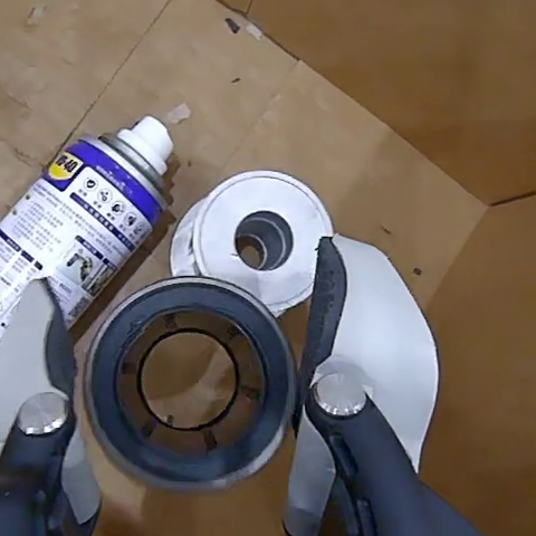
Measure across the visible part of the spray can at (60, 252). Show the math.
Physical size ~ 4.1 cm
Edges: (11, 209), (103, 290)
Size in pixels = sqrt((103 - 11)**2 + (290 - 209)**2) = 123 px
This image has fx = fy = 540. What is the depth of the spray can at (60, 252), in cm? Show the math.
Distance = focal length * physical size / size in pixels = 540 * 4.1 / 123 = 18.0 cm
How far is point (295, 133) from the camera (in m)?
0.25
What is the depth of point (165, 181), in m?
0.23
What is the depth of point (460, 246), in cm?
25.6
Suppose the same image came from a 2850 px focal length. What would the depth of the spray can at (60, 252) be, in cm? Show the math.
Distance = focal length * physical size / size in pixels = 2850 * 4.1 / 123 = 95.0 cm
